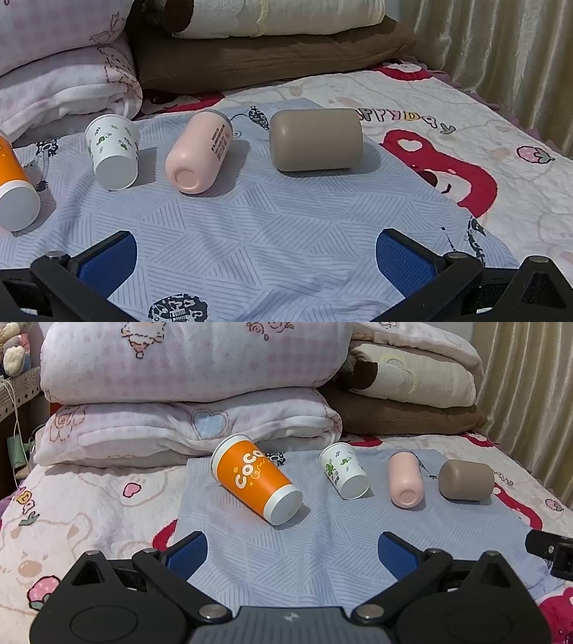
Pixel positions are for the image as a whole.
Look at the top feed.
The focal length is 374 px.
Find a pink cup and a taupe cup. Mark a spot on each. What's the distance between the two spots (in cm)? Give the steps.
Pink cup: pixel (198, 152), depth: about 41.0 cm
Taupe cup: pixel (316, 139), depth: about 43.5 cm
Difference across the image: about 13.5 cm
Depth difference = 43.5 - 41.0 = 2.5 cm
Straight-line distance = sqrt(difference across the image^2 + depth difference^2) = sqrt(13.5^2 + 2.5^2) = 13.7 cm
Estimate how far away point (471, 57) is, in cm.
109.0
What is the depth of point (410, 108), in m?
0.696
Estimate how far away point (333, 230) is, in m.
0.382
